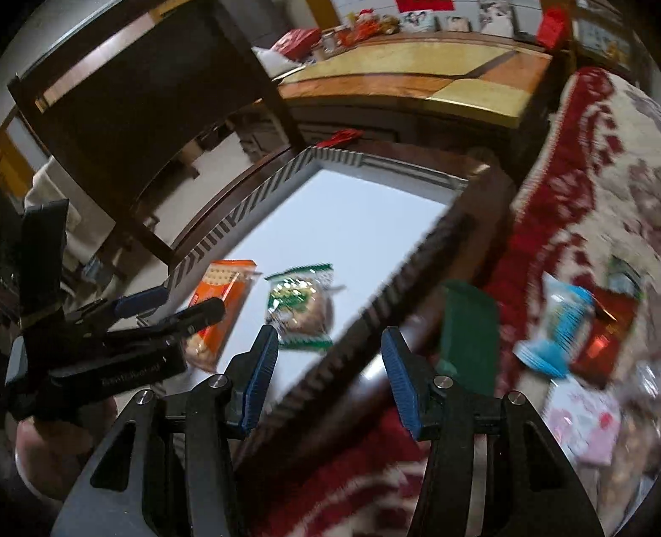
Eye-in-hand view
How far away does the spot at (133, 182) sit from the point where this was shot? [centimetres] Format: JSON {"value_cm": 29.6}
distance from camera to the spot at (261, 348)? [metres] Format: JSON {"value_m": 0.095}
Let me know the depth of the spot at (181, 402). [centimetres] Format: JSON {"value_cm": 6.7}
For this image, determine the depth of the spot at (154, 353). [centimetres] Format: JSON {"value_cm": 10.2}
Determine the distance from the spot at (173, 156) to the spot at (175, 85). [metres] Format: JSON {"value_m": 0.119}
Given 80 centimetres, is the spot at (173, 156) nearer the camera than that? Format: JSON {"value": true}
